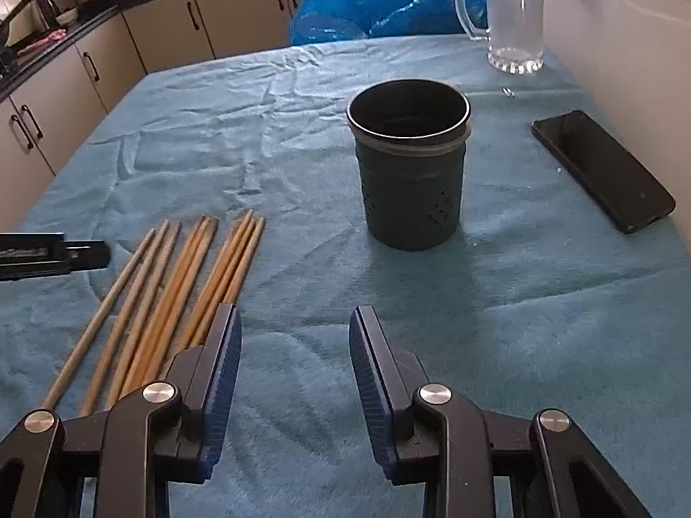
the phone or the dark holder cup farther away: the phone
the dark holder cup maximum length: 0.13 meters
